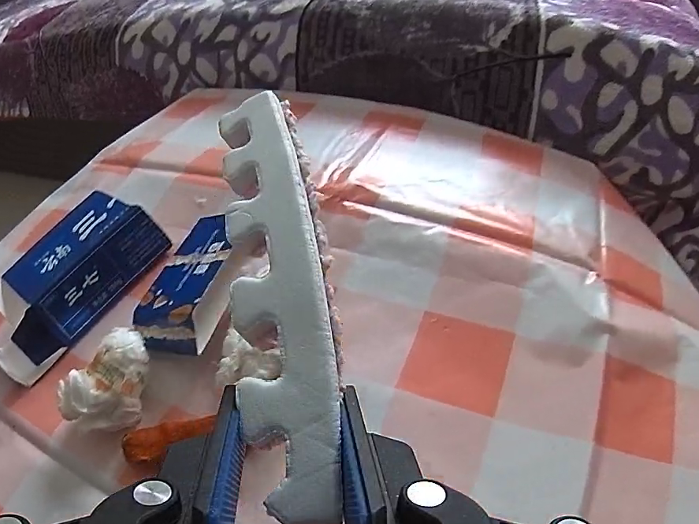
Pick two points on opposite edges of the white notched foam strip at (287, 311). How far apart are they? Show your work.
True size ≈ 2.4 cm
Opposite edges: (232, 315), (328, 309)
Size in the image = sqrt((328 - 232)^2 + (315 - 309)^2) = 96 px
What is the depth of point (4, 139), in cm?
95.0
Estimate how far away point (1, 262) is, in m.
0.369
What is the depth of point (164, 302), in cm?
28.4
